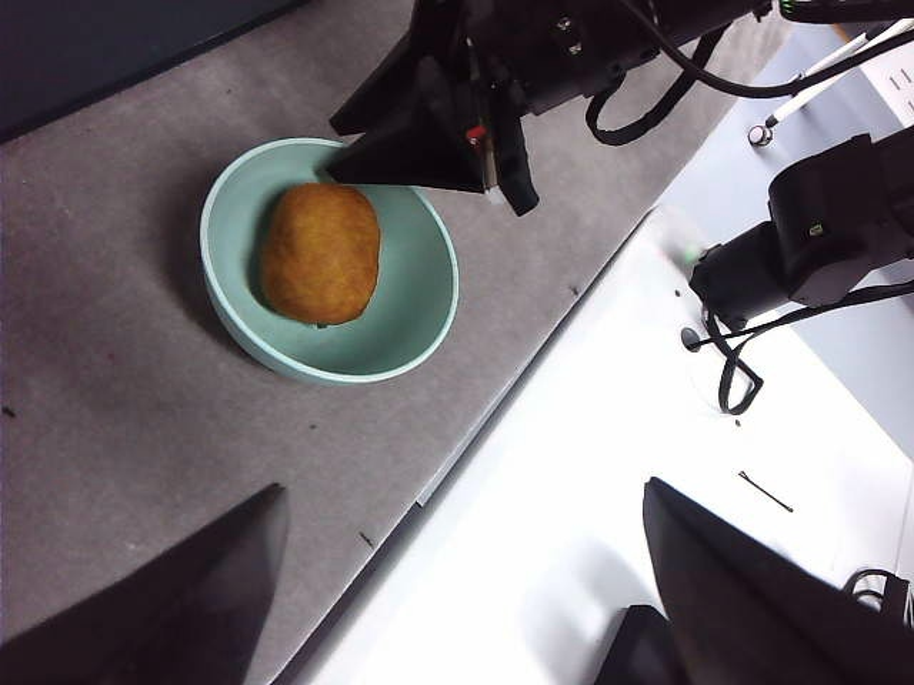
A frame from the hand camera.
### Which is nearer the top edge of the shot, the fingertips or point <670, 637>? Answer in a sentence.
The fingertips are closer to the top edge than point <670, 637>.

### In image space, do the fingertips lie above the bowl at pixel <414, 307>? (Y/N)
N.

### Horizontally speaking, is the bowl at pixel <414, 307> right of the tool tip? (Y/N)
N

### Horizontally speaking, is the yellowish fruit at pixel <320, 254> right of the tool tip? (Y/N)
N

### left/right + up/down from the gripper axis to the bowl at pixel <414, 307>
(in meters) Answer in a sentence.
In the gripper's frame, pointing the fingers straight at the bowl at pixel <414, 307> calls for a shift of 0.028 m to the left and 0.028 m down.

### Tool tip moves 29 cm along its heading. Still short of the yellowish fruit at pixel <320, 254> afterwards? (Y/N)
N

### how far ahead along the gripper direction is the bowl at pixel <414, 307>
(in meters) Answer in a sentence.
The gripper's remaining advance to be level with the bowl at pixel <414, 307> is 0.214 m.

